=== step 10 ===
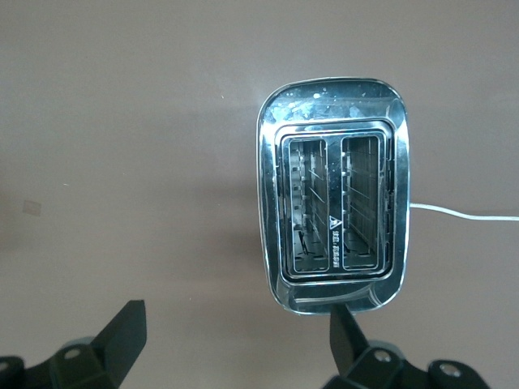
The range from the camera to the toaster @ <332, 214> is 32.5 centimetres.
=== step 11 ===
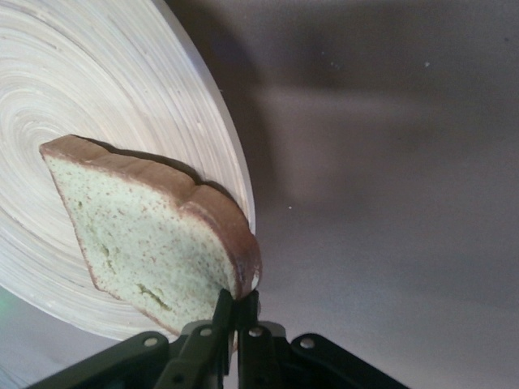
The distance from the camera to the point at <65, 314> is 27.4 centimetres.
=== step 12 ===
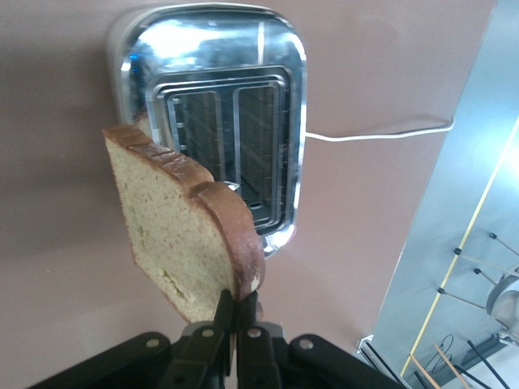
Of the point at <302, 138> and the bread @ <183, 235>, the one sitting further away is the point at <302, 138>.
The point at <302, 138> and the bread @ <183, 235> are 17.5 centimetres apart.
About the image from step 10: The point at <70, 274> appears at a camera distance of 53.4 centimetres.
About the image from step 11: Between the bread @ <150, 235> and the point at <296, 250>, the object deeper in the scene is the point at <296, 250>.
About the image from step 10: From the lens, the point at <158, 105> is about 48.5 centimetres away.
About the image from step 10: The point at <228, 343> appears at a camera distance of 55.3 centimetres.
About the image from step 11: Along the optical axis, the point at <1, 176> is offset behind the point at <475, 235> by 7.8 centimetres.
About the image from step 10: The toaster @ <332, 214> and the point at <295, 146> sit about 9.0 centimetres from each other.
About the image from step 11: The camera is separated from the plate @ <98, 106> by 17.3 centimetres.
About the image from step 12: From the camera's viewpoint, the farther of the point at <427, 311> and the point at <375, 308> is the point at <427, 311>.
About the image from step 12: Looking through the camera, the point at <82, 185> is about 40.4 centimetres away.
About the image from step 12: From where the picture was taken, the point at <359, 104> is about 54.7 centimetres away.
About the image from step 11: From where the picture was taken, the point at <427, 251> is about 16.9 centimetres away.
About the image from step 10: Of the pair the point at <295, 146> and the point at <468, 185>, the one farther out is the point at <468, 185>.
